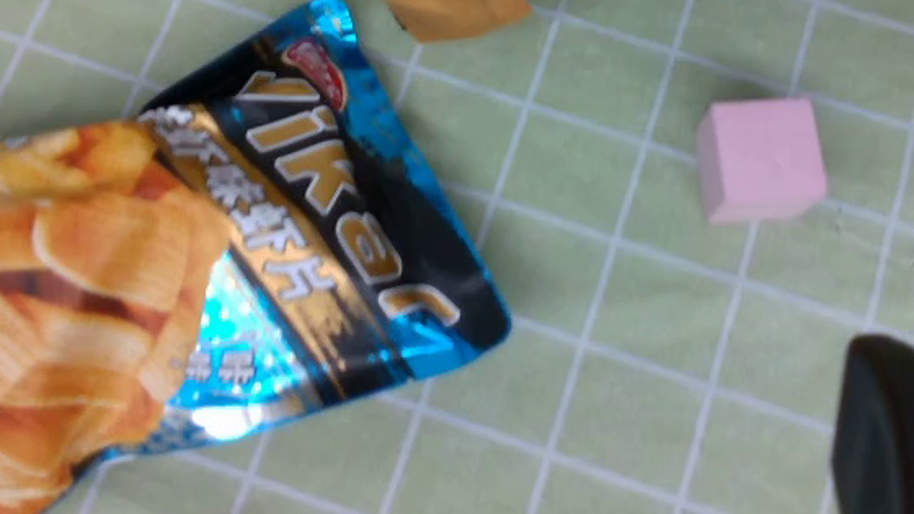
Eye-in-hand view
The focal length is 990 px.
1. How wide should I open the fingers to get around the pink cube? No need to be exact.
I'd say 2 in.
